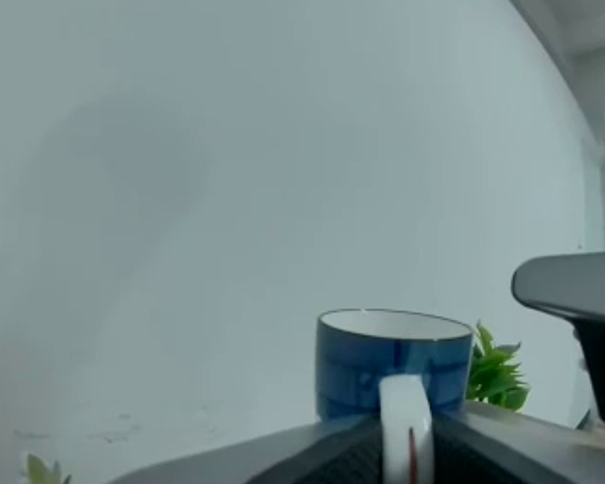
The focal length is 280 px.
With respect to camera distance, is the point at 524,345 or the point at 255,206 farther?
the point at 524,345

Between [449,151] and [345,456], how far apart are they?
71.1cm

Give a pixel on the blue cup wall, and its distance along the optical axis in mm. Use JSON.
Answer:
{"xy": [392, 356], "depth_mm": 92}

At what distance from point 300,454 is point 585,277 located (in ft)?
0.418

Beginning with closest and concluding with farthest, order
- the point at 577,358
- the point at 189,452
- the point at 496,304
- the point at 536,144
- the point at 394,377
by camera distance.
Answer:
the point at 394,377
the point at 189,452
the point at 496,304
the point at 536,144
the point at 577,358

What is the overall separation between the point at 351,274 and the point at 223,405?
294 millimetres

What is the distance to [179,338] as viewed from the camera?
38.3 cm

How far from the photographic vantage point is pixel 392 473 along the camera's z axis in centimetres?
7.2

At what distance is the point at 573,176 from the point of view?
103.8 cm

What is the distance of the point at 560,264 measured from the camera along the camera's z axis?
0.298 feet

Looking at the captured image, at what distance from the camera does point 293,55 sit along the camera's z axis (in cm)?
46.9

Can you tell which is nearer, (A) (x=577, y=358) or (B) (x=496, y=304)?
(B) (x=496, y=304)

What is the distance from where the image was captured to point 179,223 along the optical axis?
395mm

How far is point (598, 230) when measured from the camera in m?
1.243

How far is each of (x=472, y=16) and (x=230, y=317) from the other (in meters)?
1.130

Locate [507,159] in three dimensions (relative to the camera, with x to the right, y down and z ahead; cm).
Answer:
(63.5, -29.4, 74.3)

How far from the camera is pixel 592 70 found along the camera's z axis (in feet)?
4.754

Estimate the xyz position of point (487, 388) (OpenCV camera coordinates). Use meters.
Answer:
(0.307, 0.259, 0.378)
